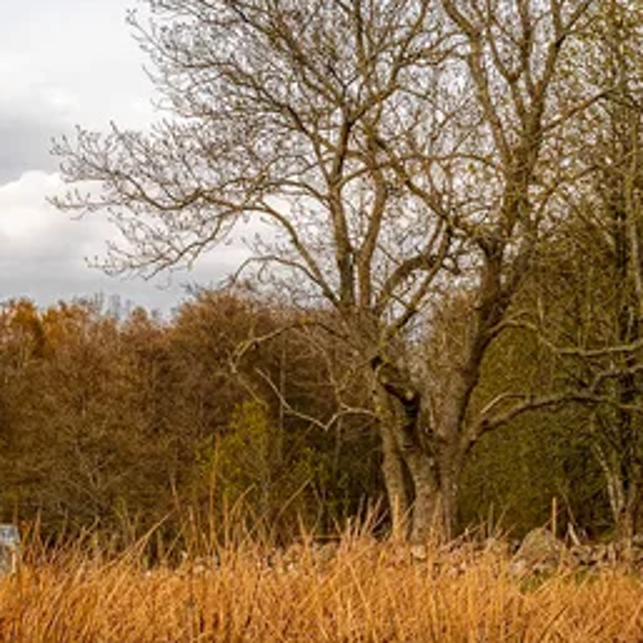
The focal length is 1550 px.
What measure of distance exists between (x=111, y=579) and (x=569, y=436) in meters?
25.5

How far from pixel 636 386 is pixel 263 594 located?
72.8ft

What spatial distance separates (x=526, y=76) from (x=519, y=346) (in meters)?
8.64

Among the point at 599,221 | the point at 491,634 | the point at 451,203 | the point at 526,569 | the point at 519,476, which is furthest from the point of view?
the point at 519,476

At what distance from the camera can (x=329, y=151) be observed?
24.0m

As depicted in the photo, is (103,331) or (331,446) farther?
(103,331)

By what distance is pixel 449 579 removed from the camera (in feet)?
26.8

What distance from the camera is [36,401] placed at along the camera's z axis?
44816 millimetres

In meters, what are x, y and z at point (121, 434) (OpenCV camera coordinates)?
(-5.25, 2.96, 40.44)

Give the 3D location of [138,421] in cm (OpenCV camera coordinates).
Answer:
(-493, 270, 4166)

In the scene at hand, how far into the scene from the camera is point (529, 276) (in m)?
25.0

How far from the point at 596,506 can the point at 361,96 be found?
15214mm

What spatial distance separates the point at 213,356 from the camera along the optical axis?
42.6 meters

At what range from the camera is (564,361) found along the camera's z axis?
30.3m

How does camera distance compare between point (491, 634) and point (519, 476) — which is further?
point (519, 476)

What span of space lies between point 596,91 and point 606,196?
313 cm

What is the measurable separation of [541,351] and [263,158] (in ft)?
29.3

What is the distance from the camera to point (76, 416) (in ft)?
133

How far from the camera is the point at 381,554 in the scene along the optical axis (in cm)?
887

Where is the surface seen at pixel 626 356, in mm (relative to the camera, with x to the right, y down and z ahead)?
(5355, 625, 27793)

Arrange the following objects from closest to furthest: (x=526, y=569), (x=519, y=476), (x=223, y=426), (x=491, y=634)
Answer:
1. (x=491, y=634)
2. (x=526, y=569)
3. (x=519, y=476)
4. (x=223, y=426)

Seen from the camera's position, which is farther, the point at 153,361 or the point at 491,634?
the point at 153,361

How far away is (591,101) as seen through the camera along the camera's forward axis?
23457 millimetres
